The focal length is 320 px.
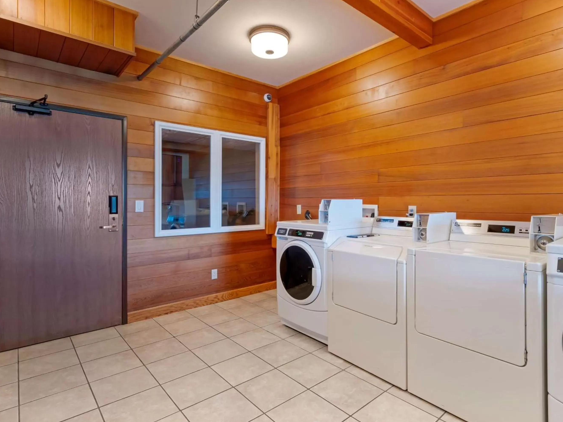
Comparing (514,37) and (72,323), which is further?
(72,323)

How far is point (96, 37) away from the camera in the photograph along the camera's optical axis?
2.39 m

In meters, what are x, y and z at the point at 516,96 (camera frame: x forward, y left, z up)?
(2.18, -1.64, 0.80)

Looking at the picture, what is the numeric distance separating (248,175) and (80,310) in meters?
2.30

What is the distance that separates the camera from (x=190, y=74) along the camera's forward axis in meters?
3.52

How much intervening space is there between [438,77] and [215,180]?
8.19ft

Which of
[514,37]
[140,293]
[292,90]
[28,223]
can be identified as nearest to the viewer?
[514,37]

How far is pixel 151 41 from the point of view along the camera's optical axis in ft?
10.1

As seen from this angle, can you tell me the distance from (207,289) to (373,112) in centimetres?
265

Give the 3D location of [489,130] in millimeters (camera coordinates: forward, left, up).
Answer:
(2306, -1532, 596)

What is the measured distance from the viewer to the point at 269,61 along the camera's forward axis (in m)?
3.48

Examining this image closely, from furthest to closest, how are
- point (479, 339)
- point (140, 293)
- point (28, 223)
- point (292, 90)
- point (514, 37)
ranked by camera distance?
point (292, 90) > point (140, 293) > point (28, 223) > point (514, 37) > point (479, 339)

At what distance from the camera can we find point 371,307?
2.16 metres

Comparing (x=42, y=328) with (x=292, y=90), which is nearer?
(x=42, y=328)

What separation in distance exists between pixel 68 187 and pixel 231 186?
168cm

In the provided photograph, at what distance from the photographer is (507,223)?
214 cm

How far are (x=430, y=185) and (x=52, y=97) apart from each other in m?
3.32

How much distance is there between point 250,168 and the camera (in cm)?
415

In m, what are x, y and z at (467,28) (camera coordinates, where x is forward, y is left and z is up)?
(2.42, -1.44, 1.41)

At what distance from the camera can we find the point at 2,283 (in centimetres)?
258

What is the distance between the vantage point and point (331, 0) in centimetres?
243

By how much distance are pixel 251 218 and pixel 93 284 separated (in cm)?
189
